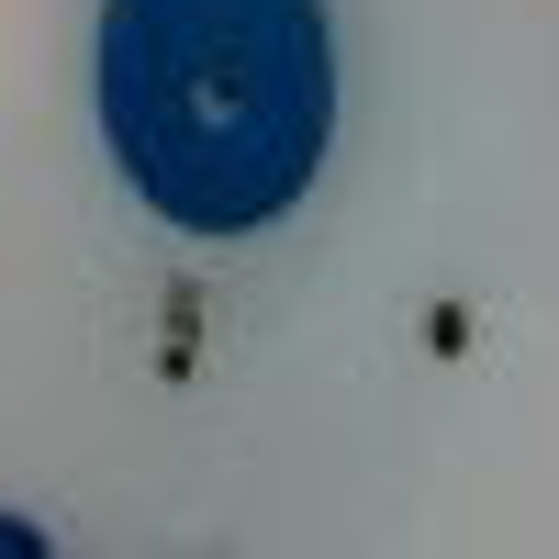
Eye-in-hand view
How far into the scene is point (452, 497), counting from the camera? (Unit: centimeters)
40.0 centimeters
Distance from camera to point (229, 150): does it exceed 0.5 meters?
No
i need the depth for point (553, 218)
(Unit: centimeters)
34.2 centimeters
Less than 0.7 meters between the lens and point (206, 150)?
Yes
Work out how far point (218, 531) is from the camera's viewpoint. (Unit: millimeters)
412 millimeters
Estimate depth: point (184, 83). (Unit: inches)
12.5 inches
